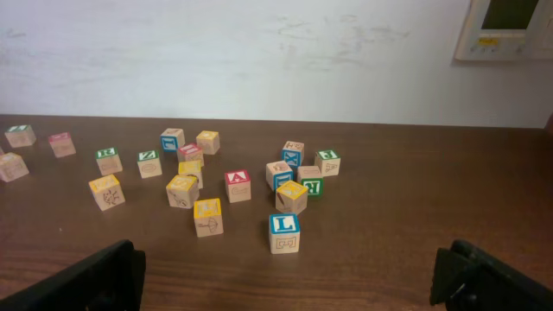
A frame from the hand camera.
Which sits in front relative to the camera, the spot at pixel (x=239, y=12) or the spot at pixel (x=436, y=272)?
Comparing the spot at pixel (x=239, y=12) and the spot at pixel (x=436, y=272), the smaller distance from the camera belongs to the spot at pixel (x=436, y=272).
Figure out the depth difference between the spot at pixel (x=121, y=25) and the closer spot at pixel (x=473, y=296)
Measured from the camera, the spot at pixel (x=121, y=25) sits behind the spot at pixel (x=473, y=296) by 18.3 inches.
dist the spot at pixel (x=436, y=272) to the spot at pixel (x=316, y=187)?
The Euclidean distance from the spot at pixel (x=436, y=272) to the spot at pixel (x=316, y=187) measures 11.5 inches.
